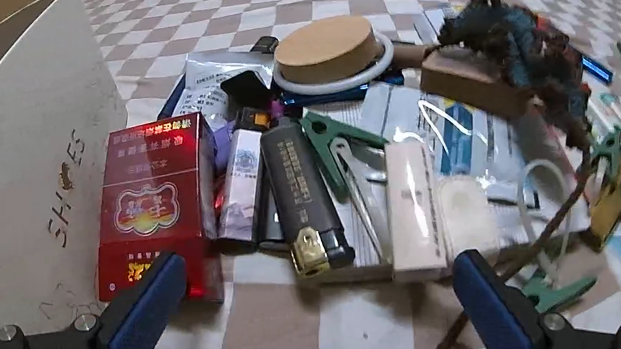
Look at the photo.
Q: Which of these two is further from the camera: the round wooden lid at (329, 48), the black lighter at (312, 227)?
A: the round wooden lid
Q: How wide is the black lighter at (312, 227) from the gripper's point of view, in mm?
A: approximately 24 mm
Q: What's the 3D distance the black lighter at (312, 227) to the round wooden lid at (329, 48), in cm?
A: approximately 11 cm
